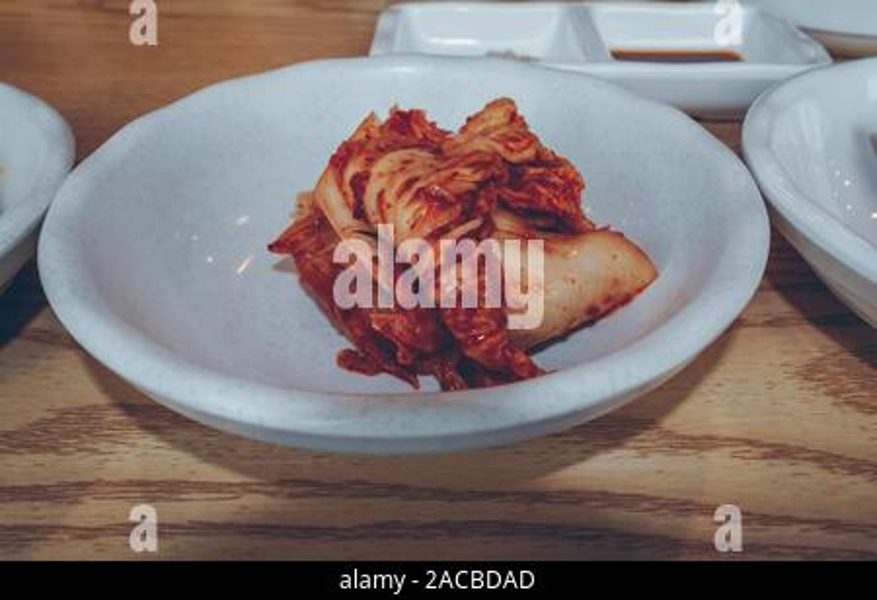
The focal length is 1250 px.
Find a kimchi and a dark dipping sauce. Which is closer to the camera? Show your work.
Kimchi: at (441, 211), depth ~ 23.3 cm
Dark dipping sauce: at (677, 57), depth ~ 38.6 cm
Compare the depths: 23.3 < 38.6
Answer: kimchi
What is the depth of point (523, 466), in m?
0.22
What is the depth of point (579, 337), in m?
0.24
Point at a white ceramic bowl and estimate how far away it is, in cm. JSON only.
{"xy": [279, 349], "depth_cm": 24.7}
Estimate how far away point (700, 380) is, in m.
0.24
